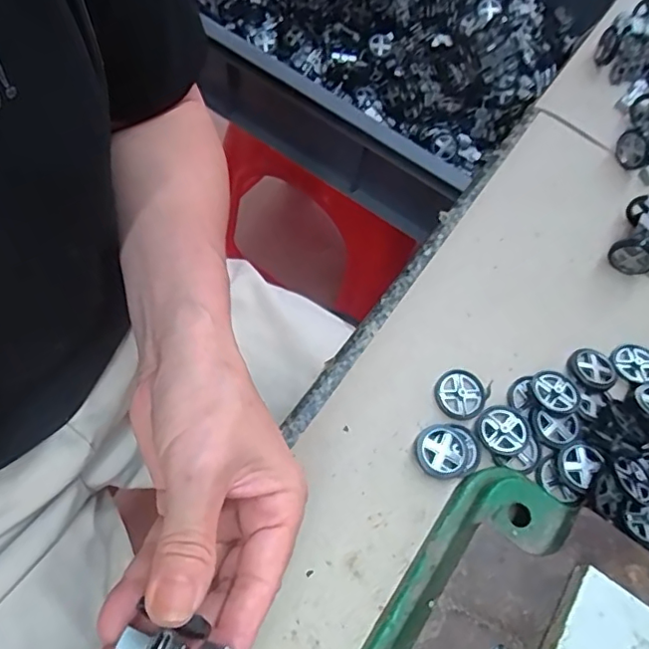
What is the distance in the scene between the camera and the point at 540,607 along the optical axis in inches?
9.40

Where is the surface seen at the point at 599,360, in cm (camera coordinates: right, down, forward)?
(16.2, 2.1, 33.4)

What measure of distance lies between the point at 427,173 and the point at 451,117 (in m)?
0.08

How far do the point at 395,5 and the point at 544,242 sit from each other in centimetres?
38.2

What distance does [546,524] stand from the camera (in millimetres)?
266

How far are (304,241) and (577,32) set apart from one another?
0.60 meters

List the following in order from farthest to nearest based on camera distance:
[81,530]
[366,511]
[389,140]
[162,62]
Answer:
[389,140] → [81,530] → [162,62] → [366,511]

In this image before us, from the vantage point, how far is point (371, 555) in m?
0.28

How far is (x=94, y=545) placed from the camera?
447 millimetres

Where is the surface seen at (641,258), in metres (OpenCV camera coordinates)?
(0.198, -0.041, 0.355)

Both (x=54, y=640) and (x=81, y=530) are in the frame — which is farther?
(x=81, y=530)

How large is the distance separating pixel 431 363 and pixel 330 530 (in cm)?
10.7

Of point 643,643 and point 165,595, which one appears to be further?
point 643,643

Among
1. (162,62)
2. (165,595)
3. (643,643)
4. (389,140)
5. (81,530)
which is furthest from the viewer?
(389,140)

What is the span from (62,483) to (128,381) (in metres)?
0.08

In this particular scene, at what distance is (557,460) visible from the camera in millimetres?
303

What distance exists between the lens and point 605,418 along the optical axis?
31.5 cm

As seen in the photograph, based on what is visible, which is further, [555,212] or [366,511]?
[555,212]

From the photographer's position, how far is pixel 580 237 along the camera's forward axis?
381 mm

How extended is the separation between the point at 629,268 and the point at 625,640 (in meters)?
0.23

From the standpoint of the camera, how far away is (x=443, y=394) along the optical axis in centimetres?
31.6

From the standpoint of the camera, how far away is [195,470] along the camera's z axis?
20.4 centimetres

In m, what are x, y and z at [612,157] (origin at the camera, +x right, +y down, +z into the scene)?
(0.209, -0.121, 0.411)
